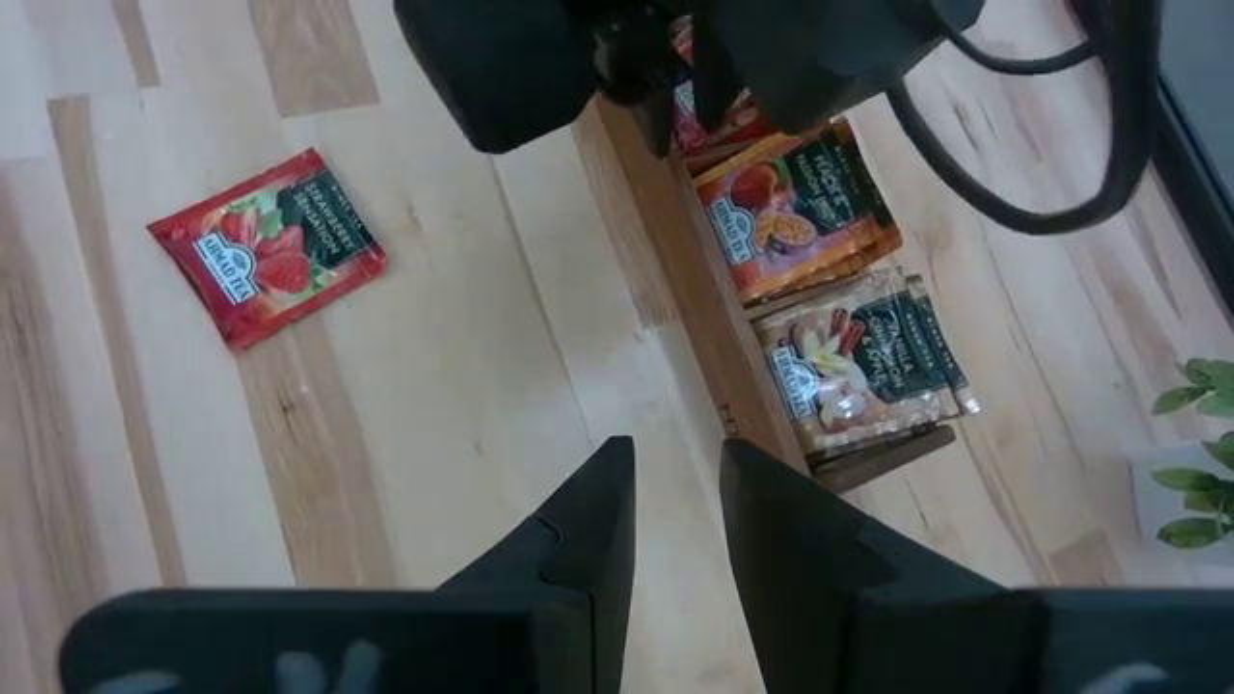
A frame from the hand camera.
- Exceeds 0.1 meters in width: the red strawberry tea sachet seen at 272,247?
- Nope.
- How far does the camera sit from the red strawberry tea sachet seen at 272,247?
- About 27.0 centimeters.
